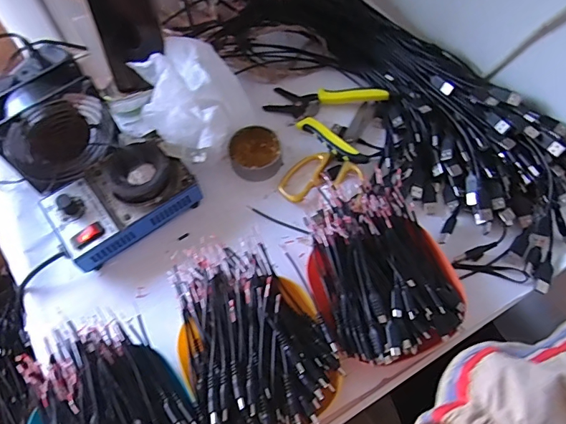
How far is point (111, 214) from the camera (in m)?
0.44
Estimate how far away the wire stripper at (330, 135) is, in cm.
53.5
